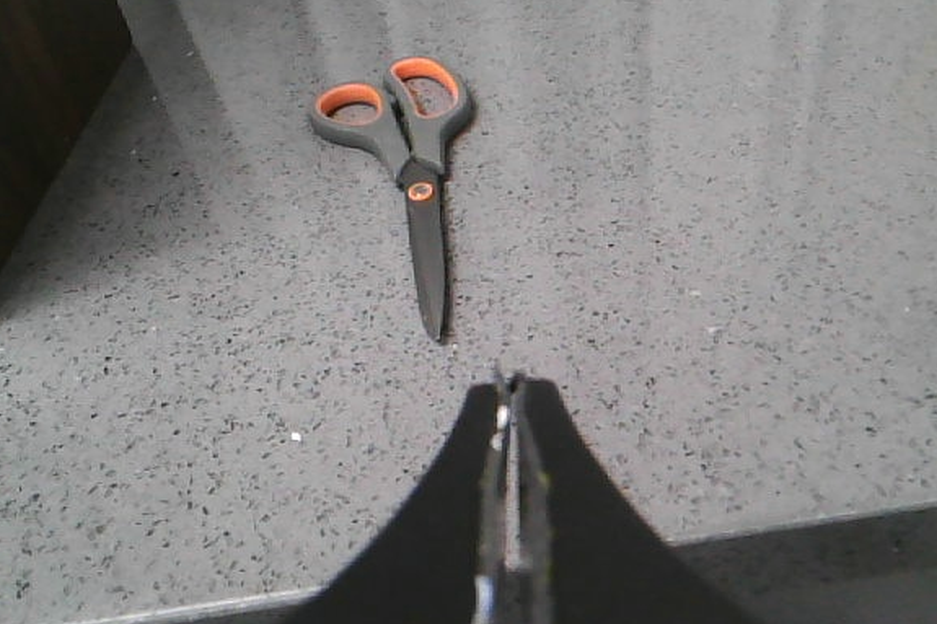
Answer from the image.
distance, fingertips to the scissors at pixel 406,126 - 0.290 m
